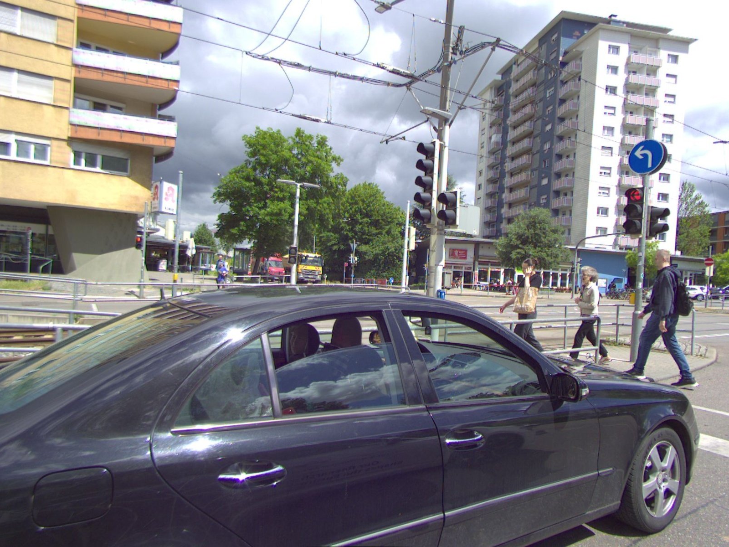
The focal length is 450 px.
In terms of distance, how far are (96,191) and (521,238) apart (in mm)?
41358

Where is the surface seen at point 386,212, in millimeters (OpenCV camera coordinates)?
(3073, -8298, 63389)

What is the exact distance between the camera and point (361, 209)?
212ft

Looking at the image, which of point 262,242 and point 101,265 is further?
point 262,242

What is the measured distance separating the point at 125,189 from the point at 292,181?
10561 millimetres

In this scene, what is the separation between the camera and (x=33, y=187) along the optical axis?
21.0 metres

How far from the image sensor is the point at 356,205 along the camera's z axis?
62.4m

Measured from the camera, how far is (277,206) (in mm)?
27920

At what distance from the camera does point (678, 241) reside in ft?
260

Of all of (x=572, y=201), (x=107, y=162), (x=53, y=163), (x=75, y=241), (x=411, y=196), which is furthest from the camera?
(x=572, y=201)

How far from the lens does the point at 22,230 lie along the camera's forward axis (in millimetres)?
24394

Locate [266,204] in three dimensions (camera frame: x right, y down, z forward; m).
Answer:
(-6.38, -4.33, 29.26)

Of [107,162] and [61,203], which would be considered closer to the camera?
[61,203]

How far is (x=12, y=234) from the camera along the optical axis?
24.2 m

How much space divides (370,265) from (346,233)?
19.4 ft

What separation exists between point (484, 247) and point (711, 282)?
29673mm

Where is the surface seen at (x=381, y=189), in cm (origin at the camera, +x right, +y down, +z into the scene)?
(246, -1192, 6643)

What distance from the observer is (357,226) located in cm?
6215

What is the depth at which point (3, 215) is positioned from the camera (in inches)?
930

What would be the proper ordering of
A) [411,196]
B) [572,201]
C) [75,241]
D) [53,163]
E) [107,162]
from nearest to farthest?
1. [411,196]
2. [53,163]
3. [75,241]
4. [107,162]
5. [572,201]

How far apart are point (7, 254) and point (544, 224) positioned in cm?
4638

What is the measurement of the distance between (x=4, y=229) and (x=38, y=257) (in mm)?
2297

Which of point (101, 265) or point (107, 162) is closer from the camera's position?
point (101, 265)
